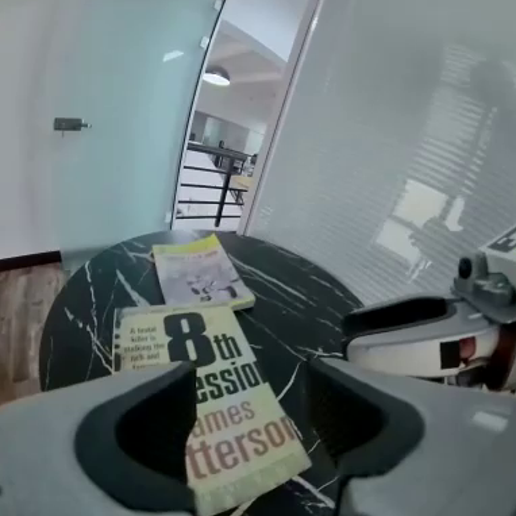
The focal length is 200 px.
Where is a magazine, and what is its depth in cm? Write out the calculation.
Location: (195, 272)
Endpoints: (160, 284), (236, 269)
Apparent span = √((236 − 160)² + (284 − 269)²) = 77 px
Actual span ≈ 18.2 cm
Distance from the camera = focal length × actual span / apparent span = 200 × 18.2 / 77 = 47.3 cm
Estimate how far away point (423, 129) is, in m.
0.429
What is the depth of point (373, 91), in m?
0.494
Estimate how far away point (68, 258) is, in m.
1.228
